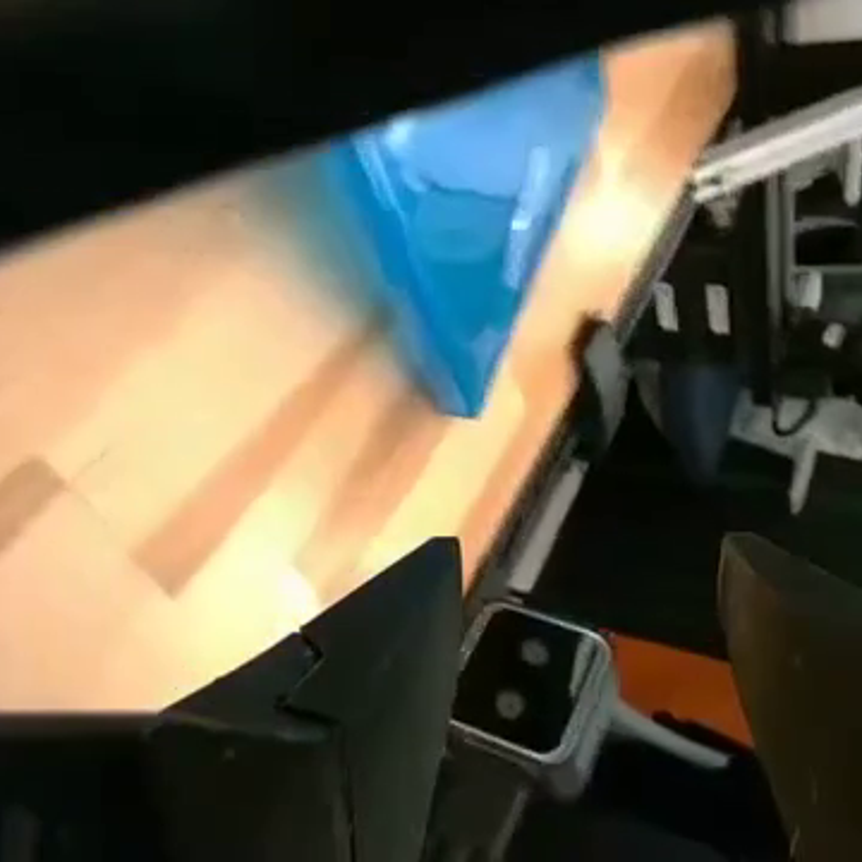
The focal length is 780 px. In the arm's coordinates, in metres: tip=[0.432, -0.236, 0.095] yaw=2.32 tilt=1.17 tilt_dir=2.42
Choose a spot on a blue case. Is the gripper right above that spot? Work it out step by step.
Blue case: at (451, 178)
Where the gripper would land: (135, 496)
Gap right in the picture ≈ 0.102 m
Gap up in the picture ≈ 0.061 m
Picture right, in the arm's axes = (cos(yaw), sin(yaw)) = (cos(2.32), sin(2.32)) = (-0.681, 0.732)
Picture up, in the arm's axes = (-sin(yaw), cos(yaw)) = (-0.732, -0.681)
Move = gap right * picture right + gap up * picture up = 0.102 * (-0.681, 0.732) + 0.061 * (-0.732, -0.681) = (-0.114, 0.033) m
Target = tip + move = (0.432, -0.236) + (-0.114, 0.033) = (0.318, -0.203) m
Distance to move = sqrt((-0.114)^2 + 0.033^2) = 0.119 m
Lined up (within 0.02 m)? 0.119 >= 0.02, so no
